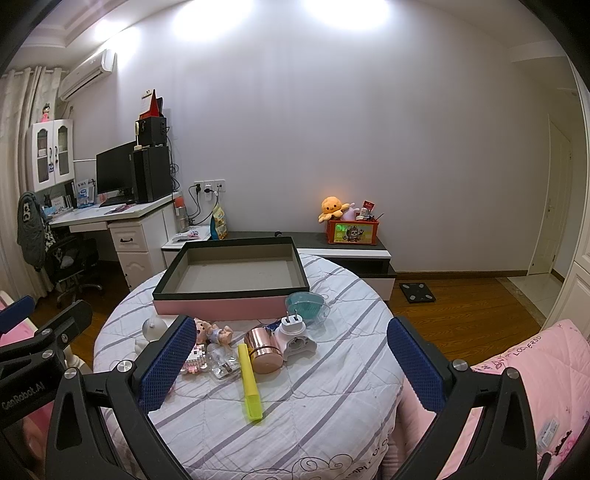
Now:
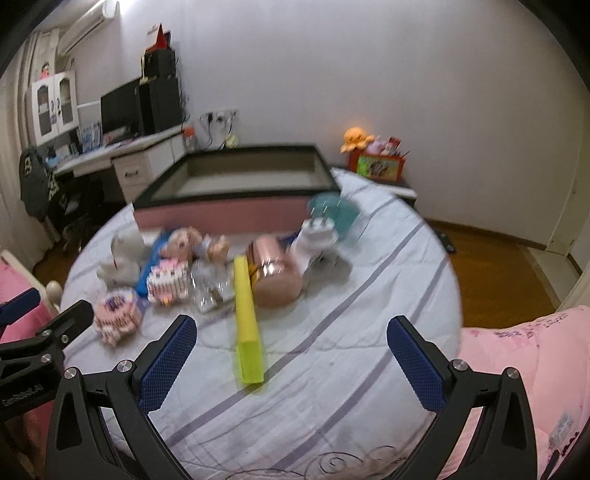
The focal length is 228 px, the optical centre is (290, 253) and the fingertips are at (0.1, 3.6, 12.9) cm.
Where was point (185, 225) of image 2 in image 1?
[197, 316]
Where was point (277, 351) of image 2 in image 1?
[270, 400]
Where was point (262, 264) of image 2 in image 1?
[257, 348]
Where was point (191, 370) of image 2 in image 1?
[216, 413]
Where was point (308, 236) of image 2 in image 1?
[285, 327]
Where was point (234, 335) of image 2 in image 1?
[242, 392]
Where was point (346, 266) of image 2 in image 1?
[313, 344]
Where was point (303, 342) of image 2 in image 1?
[285, 394]
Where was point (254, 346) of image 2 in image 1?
[255, 397]
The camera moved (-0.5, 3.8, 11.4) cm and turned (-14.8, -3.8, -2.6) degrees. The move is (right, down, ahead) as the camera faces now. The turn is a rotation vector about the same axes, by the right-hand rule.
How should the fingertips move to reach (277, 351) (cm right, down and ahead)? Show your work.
Match in image 1: (270, 400)
Lens distortion: too large to triangulate
Estimated depth: about 16.6 cm
Right of the camera: about -1.0 cm
Down from the camera: about 7.7 cm
From the fingertips = (right, down, depth) - fingertips = (-1.0, 7.7, 16.6) - (0.1, 3.6, 12.9) = (-1.1, 4.1, 3.7) cm
Between the fingers? no
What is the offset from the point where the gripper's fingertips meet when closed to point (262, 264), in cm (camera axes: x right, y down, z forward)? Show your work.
Match in image 1: (257, 348)
Lens distortion: too large to triangulate
Estimated depth: about 19.0 cm
Right of the camera = (x - centre x) * depth / focal length = (262 - 290) * 19.0 / 228 = -2.3 cm
Down from the camera = (y - centre y) * depth / focal length = (264 - 253) * 19.0 / 228 = 0.9 cm
From the fingertips = (right, down, depth) - fingertips = (-2.3, 0.9, 19.0) - (0.1, 3.6, 12.9) = (-2.4, -2.7, 6.1) cm
Between the fingers? no
